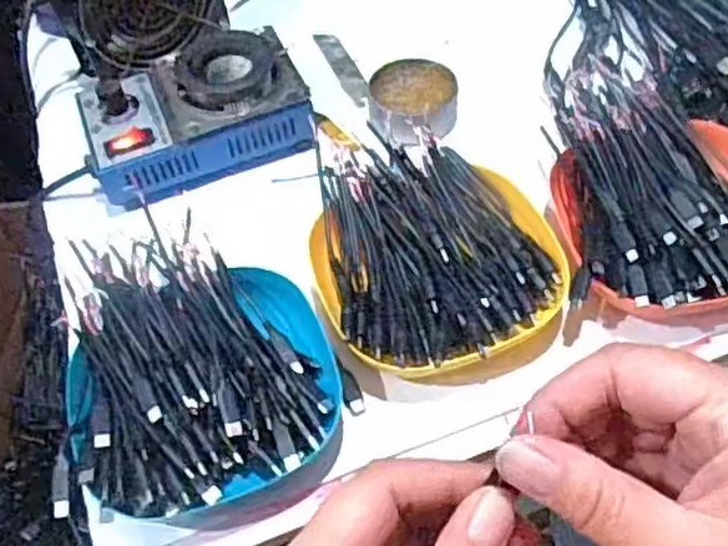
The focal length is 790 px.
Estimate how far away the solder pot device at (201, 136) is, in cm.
54.9
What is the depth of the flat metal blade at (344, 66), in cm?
62.0
